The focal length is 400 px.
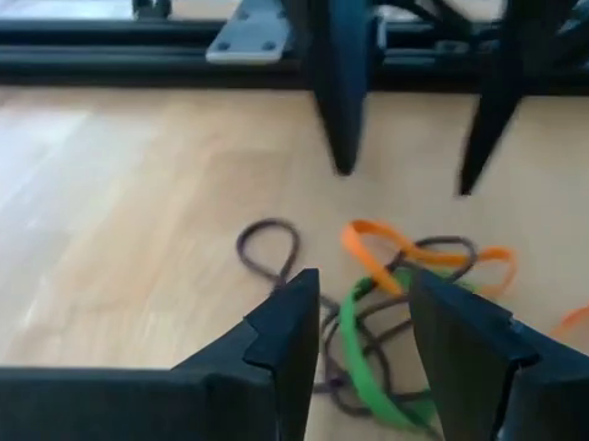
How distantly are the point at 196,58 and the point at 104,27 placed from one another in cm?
10.5

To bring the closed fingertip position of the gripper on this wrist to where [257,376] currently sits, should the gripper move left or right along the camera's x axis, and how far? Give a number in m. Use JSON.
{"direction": "left", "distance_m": 0.025}

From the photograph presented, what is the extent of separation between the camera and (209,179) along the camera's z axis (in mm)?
214

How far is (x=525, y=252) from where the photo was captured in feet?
0.523

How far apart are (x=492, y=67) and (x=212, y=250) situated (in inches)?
5.14

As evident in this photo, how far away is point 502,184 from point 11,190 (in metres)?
0.255

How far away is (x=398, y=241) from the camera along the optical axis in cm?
16.3

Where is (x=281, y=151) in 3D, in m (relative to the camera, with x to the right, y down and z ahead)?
(-0.007, -0.039, 0.225)

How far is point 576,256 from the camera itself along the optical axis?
155 millimetres

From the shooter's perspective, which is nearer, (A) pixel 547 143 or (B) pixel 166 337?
(B) pixel 166 337

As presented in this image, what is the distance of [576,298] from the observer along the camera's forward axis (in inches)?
5.61

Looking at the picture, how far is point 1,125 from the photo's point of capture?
10.71 inches

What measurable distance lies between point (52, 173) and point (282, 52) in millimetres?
154

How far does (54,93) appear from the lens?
296mm

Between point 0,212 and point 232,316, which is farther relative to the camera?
point 0,212

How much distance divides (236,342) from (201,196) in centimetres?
14.7

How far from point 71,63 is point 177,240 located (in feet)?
0.637

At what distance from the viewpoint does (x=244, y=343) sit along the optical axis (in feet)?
0.216

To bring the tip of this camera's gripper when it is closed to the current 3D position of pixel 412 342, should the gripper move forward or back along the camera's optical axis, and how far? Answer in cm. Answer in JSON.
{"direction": "forward", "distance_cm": 2.9}

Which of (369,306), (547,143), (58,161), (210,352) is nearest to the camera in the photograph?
(210,352)

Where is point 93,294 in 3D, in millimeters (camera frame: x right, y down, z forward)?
(-82, 31, 170)

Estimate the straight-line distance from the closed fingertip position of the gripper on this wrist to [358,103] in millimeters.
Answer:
59

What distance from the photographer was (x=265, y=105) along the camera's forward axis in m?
0.260

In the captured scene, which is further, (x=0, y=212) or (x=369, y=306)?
(x=0, y=212)

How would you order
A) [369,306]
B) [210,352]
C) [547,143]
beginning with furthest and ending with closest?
[547,143] > [369,306] > [210,352]

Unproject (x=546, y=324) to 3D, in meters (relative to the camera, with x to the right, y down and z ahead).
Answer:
(0.092, 0.038, 0.137)

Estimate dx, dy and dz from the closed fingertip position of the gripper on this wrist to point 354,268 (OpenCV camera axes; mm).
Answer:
(5, 0, 56)
